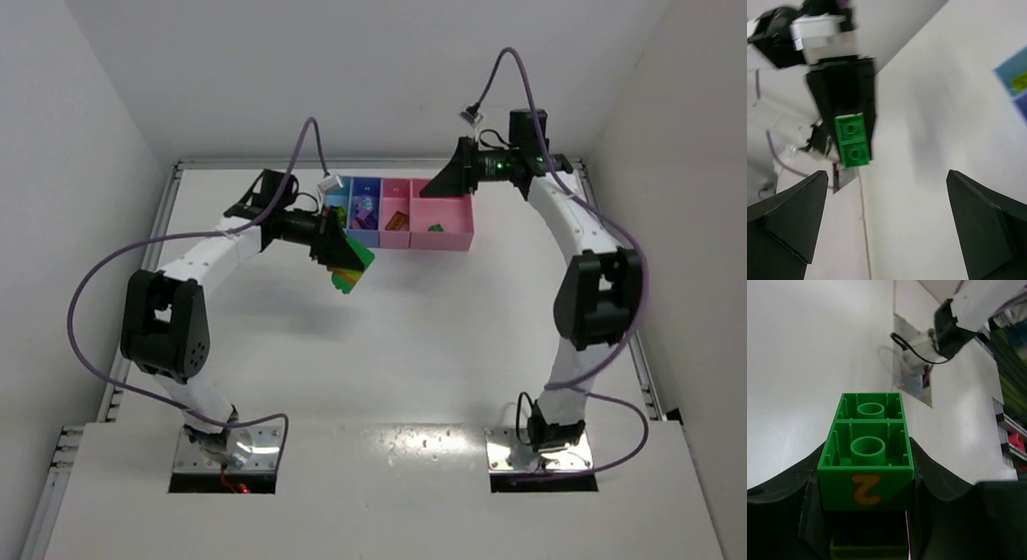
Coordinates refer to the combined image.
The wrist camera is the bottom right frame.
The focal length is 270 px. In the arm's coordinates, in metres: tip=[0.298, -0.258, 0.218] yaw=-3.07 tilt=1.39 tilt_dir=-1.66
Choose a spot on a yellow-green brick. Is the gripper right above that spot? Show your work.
Yellow-green brick: at (869, 548)
Going straight down, the gripper lands at: (747, 491)
Gap right in the picture ≈ -0.015 m (as if seen from straight overhead; perspective puts the point's pixel right of the landing spot)
Gap up in the picture ≈ -0.053 m
Picture right, in the arm's axes = (cos(yaw), sin(yaw)) = (cos(-3.07), sin(-3.07)) = (-0.997, -0.072)
Picture up, in the arm's axes = (-sin(yaw), cos(yaw)) = (0.072, -0.997)
Move = gap right × picture right + gap up × picture up = -0.015 × (-0.997, -0.072) + (-0.053) × (0.072, -0.997) = (0.011, 0.054) m
Target = tip + move = (0.298, -0.258) + (0.011, 0.054) = (0.309, -0.204) m
Distance to move = √(0.011² + 0.054²) = 0.055 m
Lined up (within 0.02 m)? 0.055 ≥ 0.02, so no
